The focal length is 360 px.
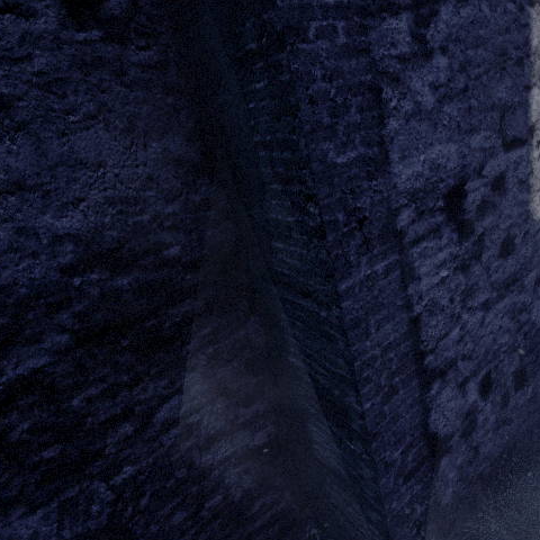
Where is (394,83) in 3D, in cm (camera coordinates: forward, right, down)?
(163, 57, -87)

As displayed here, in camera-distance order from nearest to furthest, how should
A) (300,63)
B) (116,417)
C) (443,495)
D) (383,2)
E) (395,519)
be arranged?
(300,63) < (383,2) < (116,417) < (395,519) < (443,495)

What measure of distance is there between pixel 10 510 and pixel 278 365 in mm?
1507

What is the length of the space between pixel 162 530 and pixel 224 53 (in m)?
2.57

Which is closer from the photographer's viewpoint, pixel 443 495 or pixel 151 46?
pixel 151 46

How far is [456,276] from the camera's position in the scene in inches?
82.6

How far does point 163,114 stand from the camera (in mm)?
1780

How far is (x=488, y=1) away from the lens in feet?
6.47

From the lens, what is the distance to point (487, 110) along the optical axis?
82.3 inches

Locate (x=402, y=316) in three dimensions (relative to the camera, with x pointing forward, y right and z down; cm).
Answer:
(187, 66, 23)

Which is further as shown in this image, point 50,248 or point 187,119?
point 187,119

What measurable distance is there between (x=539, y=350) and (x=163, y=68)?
3.21 metres

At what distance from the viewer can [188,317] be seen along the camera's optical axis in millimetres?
2040

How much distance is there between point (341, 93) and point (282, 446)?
2282 mm

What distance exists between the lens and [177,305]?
1.99 meters

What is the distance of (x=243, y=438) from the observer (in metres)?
2.40

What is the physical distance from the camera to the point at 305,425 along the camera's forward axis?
2.41 metres

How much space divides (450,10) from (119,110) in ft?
5.75

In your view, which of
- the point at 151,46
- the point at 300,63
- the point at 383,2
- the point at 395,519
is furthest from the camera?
the point at 395,519

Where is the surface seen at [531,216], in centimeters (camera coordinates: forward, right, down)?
(254, 179, -38)

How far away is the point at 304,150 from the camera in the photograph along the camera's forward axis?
1.42 meters

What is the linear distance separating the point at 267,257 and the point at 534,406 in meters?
2.45

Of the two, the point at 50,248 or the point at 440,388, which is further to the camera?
the point at 440,388
